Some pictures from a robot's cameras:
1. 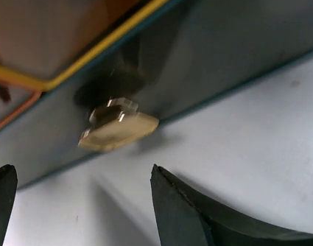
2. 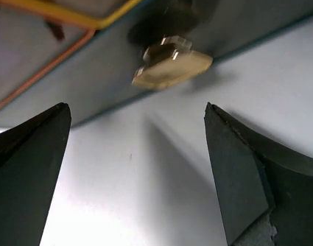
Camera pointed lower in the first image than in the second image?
No.
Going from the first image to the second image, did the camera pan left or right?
Left.
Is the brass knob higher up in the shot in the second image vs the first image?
Yes.
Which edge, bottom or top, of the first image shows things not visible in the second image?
Top.
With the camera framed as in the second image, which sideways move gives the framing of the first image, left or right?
Right.
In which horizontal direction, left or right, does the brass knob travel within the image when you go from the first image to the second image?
Right.
